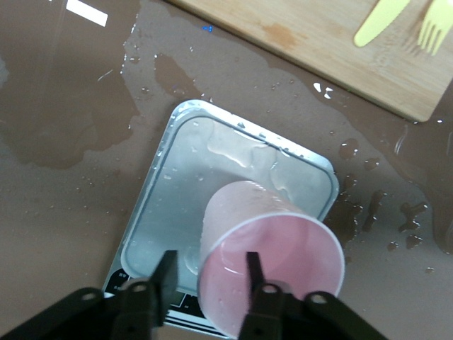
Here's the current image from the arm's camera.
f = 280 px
Where does the pink cup near 248,219 sit, left or right, with respect to the gripper?

right

My hand camera: how far up or down to the pink cup near 248,219 from my aim?

4.3 centimetres up

How far does the pink cup near 248,219 lie from the point of view of this shot?

12.9 centimetres

